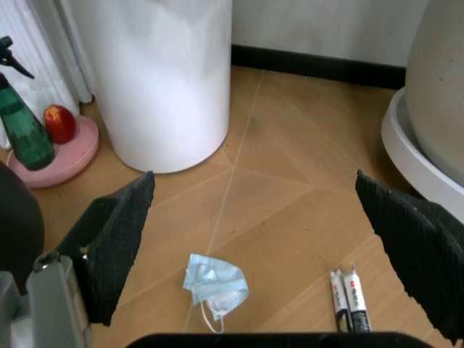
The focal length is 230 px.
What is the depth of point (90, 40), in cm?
43.4
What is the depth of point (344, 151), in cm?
63.6
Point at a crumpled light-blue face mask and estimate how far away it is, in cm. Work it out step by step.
Pixel: (214, 283)
Opposite edges: (185, 269), (236, 307)
Size in the image = √((236 - 185)² + (307 - 269)²) = 64 px
Physical size ≈ 10.8 cm
Depth = focal length · physical size / size in the image = 230 · 10.8 / 64 = 38.8 cm
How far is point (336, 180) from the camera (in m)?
0.578
